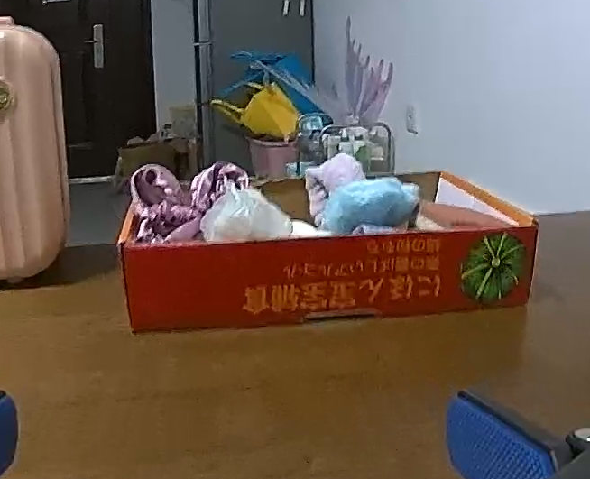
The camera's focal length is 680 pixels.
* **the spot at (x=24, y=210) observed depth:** 57.3 centimetres
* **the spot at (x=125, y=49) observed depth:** 469.2 centimetres
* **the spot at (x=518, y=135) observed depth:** 150.2 centimetres
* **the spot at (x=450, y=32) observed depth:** 177.9 centimetres
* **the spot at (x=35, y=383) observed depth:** 42.5 centimetres
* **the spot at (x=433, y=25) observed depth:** 188.8 centimetres
